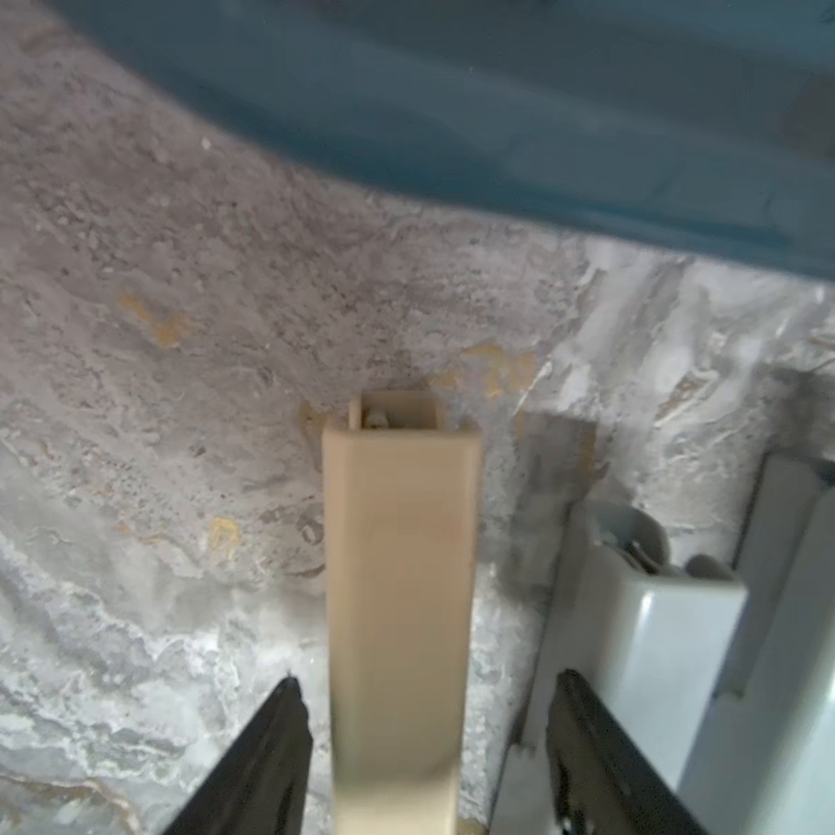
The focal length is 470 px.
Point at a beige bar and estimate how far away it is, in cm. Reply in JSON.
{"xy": [402, 749], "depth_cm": 9.3}
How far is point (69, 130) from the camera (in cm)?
9.2
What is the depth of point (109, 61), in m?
0.090
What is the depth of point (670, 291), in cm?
11.2
